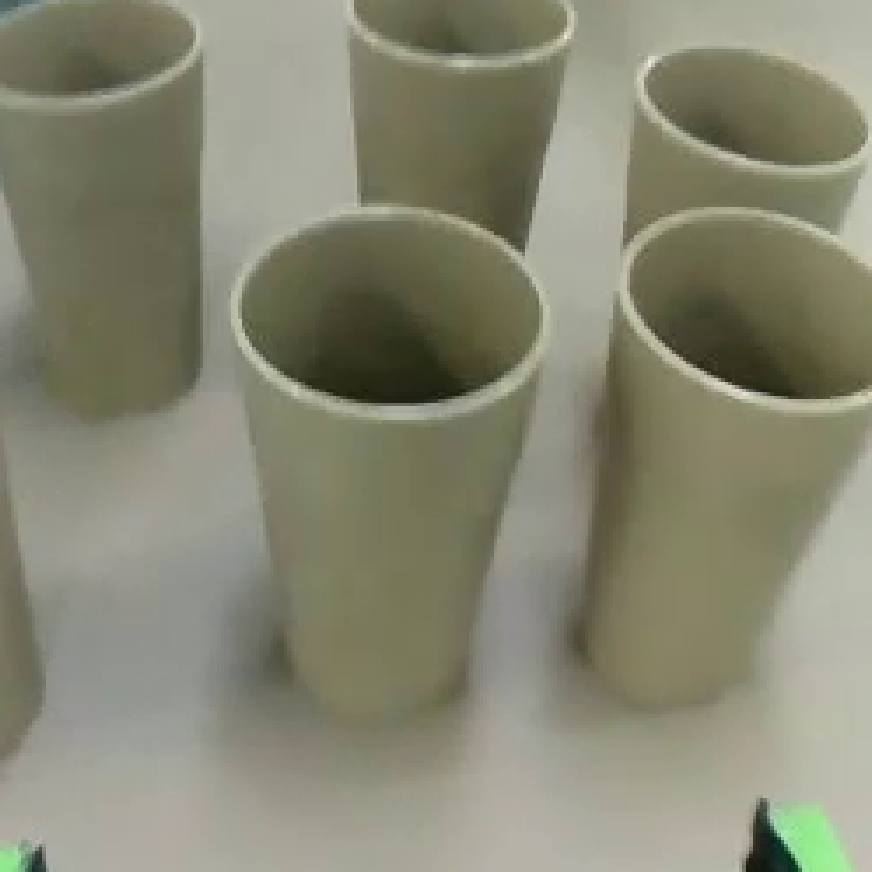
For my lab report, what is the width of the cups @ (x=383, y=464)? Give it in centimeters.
7cm
